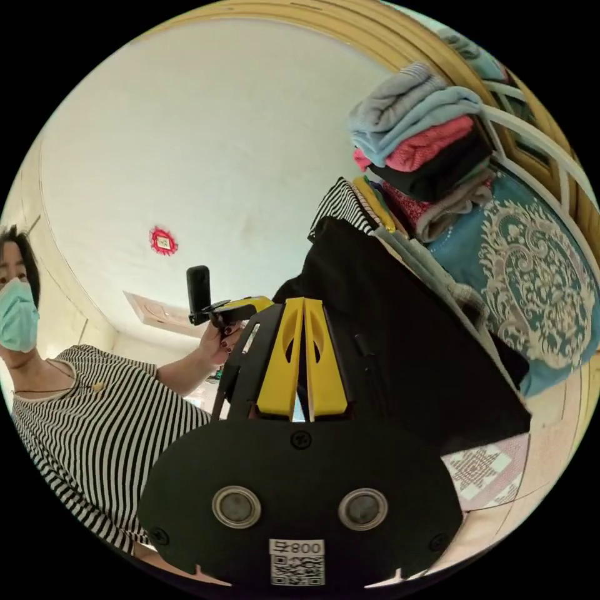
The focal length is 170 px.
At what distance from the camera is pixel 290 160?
0.779 meters

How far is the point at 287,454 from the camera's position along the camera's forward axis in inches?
1.60

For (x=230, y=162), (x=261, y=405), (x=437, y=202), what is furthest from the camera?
(x=230, y=162)

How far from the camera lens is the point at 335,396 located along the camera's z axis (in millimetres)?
63

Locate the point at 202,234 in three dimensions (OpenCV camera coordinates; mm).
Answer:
(-762, -555, 1205)

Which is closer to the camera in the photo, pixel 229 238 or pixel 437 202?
pixel 437 202

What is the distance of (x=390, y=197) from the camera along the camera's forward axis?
1.981 feet

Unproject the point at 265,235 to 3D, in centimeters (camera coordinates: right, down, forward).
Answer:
(-24.5, -51.8, 123.8)

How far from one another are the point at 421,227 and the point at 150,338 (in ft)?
15.277

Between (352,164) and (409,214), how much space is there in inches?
21.40

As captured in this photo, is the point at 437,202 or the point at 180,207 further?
the point at 180,207

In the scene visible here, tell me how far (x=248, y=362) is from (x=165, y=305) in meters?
2.983

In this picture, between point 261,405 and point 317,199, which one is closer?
point 261,405

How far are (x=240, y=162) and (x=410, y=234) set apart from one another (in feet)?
3.124

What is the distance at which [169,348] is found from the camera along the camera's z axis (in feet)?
10.386

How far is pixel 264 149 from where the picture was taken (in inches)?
28.26

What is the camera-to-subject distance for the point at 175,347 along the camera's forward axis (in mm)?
3248

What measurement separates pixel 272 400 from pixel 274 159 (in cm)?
110.5

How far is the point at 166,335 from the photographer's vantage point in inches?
117.83

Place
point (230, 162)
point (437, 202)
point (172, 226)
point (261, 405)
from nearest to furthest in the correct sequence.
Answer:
point (261, 405), point (437, 202), point (230, 162), point (172, 226)

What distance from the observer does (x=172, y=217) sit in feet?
3.388

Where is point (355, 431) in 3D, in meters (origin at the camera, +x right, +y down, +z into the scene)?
(0.018, 0.041, 0.046)

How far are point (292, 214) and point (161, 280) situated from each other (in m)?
1.716
